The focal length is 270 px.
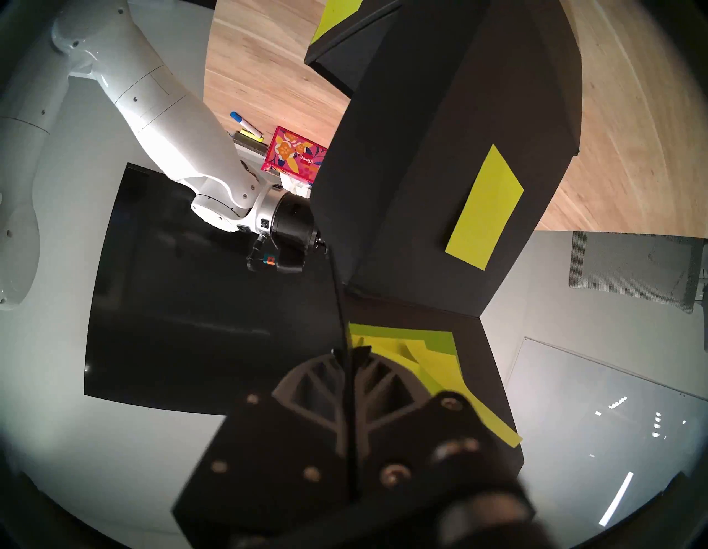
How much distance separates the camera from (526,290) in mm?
2390

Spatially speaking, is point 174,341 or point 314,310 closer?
point 174,341

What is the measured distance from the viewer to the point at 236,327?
1.141 meters

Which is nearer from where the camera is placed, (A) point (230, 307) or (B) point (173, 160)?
(B) point (173, 160)

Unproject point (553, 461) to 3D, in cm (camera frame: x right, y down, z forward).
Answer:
(169.6, 160.3, 184.9)

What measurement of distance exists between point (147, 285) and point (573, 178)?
1.383 metres

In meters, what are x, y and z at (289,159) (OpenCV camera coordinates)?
(-0.186, -0.336, 0.785)

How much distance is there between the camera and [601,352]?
1.811 meters

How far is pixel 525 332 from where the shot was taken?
242.7 centimetres

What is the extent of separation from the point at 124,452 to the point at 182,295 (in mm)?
922

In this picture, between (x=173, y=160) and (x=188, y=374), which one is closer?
(x=173, y=160)

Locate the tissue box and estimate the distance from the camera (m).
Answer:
(293,155), 0.787 m

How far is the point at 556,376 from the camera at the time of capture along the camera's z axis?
208.0 cm

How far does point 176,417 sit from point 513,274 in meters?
2.611

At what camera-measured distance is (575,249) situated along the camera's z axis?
0.860 meters

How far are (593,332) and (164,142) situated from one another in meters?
2.810

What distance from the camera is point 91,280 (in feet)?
2.948

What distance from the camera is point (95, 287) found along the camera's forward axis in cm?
86.1
